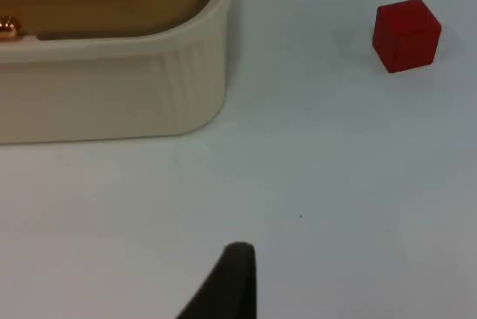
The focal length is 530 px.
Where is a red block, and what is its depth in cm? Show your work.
Pixel: (407, 31)
Edges: (373, 42), (440, 27)
Size in pixels = sqrt((440 - 373)**2 + (42 - 27)**2) = 69 px
Real size ~ 7.3 cm
Distance = focal length * real size / size in pixels = 530 * 7.3 / 69 = 56.1 cm
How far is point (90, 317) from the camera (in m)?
0.392
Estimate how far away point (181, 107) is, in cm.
47.4
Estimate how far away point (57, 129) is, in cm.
48.0
